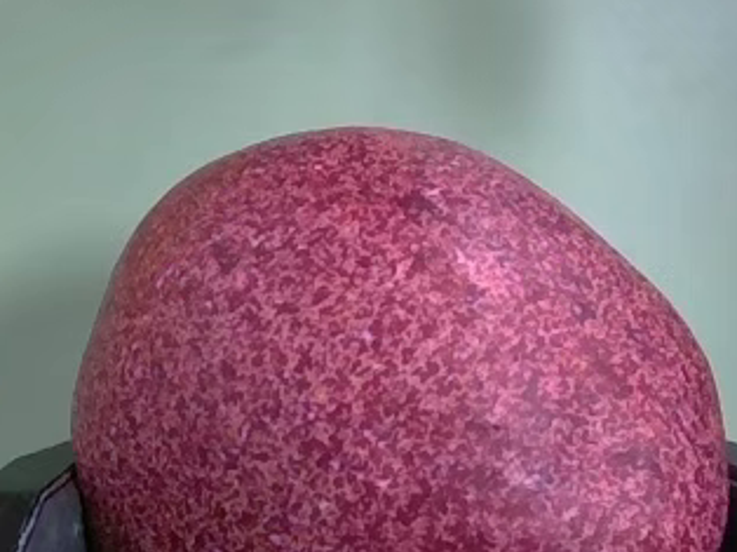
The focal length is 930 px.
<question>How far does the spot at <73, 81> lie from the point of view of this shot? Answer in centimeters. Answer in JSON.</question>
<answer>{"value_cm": 13.9}</answer>
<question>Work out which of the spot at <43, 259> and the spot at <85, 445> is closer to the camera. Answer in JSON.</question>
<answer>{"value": "spot at <85, 445>"}</answer>
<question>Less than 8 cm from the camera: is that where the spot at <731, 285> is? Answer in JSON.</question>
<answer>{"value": false}</answer>
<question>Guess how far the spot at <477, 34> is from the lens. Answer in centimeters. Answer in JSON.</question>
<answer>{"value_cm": 16.1}</answer>
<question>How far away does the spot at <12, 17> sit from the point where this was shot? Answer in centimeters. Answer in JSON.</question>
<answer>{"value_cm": 14.4}</answer>
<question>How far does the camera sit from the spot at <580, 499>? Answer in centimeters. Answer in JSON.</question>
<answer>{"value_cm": 6.9}</answer>
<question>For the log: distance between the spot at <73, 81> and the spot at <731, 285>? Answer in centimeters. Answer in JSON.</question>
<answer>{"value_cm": 10.1}</answer>
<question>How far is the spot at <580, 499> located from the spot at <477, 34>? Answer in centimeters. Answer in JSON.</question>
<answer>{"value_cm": 10.8}</answer>
